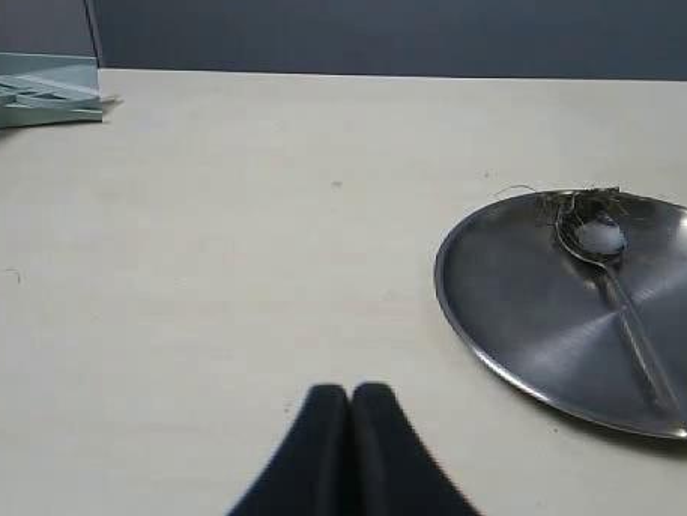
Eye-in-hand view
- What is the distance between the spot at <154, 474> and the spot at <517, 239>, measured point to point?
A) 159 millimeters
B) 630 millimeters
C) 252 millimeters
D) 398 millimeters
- C)
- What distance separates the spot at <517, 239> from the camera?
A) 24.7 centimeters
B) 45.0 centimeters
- B)
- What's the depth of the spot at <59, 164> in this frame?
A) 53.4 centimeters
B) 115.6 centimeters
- A)
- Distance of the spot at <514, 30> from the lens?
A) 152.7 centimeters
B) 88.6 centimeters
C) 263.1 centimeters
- B)
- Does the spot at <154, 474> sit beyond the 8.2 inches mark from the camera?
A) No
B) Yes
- B)
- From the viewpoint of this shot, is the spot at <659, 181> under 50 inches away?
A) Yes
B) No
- A)
